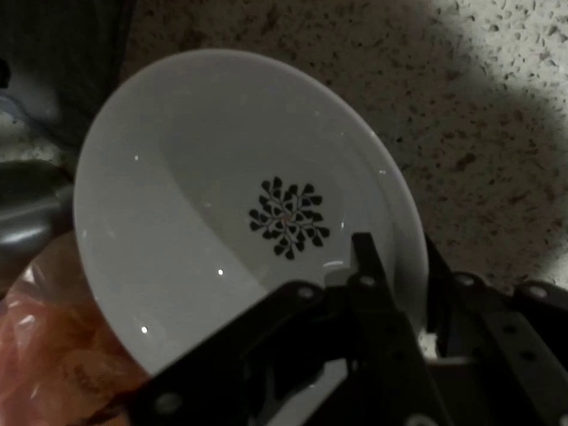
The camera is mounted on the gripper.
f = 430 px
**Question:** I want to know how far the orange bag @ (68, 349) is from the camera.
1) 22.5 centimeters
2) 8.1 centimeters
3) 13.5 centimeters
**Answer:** 1

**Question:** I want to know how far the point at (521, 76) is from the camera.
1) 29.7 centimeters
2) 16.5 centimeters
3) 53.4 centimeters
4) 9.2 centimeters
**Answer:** 2

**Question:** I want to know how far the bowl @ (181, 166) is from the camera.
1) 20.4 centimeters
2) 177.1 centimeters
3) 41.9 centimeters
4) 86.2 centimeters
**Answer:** 1

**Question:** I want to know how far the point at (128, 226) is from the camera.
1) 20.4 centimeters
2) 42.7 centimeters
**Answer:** 1

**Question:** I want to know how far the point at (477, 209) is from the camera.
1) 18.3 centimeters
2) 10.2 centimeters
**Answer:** 1

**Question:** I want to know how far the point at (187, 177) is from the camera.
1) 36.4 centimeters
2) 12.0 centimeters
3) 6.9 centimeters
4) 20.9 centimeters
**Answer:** 4

